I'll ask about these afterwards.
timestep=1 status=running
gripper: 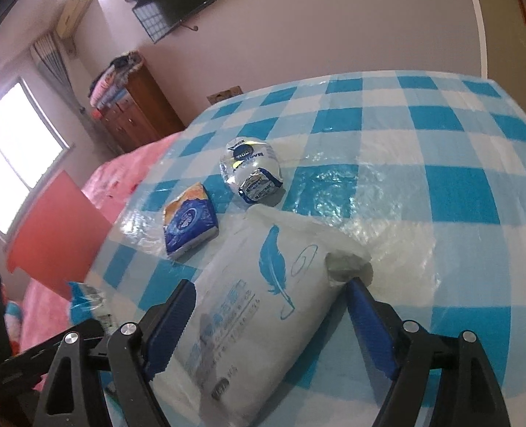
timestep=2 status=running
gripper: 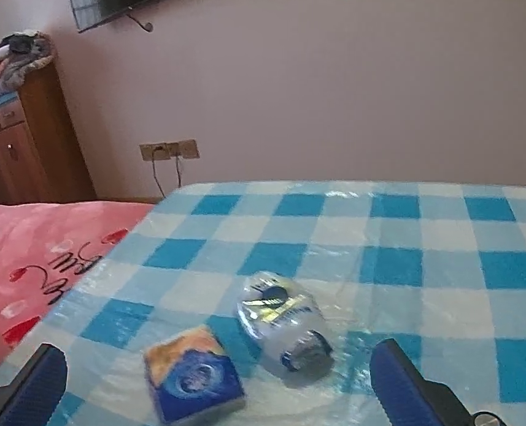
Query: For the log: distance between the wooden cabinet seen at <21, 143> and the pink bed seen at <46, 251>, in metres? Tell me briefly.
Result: Around 1.475 m.
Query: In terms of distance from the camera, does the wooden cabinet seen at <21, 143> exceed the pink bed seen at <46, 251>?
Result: Yes.
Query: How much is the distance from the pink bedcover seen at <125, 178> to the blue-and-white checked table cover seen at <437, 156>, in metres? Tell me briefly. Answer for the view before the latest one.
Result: Around 0.953 m, point to point.
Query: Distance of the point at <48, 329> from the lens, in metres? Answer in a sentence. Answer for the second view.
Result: Its depth is about 0.311 m.
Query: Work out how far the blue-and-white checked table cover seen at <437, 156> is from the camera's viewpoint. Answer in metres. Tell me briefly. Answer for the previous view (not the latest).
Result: 0.144 m.
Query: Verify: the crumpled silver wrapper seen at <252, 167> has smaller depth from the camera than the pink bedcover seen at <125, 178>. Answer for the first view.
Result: Yes.
